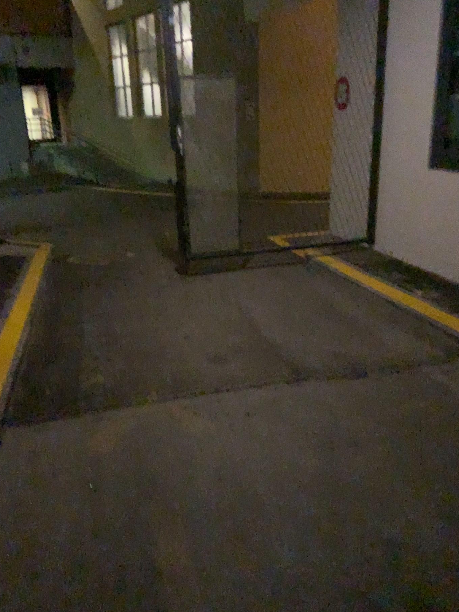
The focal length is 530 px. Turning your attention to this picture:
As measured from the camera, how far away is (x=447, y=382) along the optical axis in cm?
326

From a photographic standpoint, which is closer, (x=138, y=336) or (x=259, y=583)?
(x=259, y=583)

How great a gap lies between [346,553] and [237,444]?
0.85 metres

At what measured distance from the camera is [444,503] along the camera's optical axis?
216 centimetres

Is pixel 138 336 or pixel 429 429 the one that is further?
pixel 138 336

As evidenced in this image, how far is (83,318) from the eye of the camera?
4482 millimetres

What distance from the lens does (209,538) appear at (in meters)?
2.03

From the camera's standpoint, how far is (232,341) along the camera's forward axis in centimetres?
395

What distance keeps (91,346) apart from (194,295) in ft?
4.19

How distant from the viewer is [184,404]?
3.11 m

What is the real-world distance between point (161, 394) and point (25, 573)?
4.68 ft

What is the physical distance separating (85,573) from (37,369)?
6.39ft

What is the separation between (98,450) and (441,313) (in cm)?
284

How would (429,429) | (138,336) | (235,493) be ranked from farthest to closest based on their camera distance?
(138,336) → (429,429) → (235,493)

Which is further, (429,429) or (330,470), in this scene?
(429,429)

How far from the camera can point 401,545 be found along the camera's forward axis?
1.95m

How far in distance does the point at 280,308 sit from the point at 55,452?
2404 millimetres

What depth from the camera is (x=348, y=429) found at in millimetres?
2735

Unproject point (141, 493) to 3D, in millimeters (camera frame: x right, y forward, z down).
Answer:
(-381, 2320, 809)

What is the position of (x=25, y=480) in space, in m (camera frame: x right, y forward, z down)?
(-0.94, 2.46, 0.80)

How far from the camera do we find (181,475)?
2.42 meters

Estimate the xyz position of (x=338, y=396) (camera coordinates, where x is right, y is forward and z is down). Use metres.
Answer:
(0.63, 3.09, 0.53)

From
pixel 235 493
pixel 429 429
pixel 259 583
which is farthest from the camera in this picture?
pixel 429 429
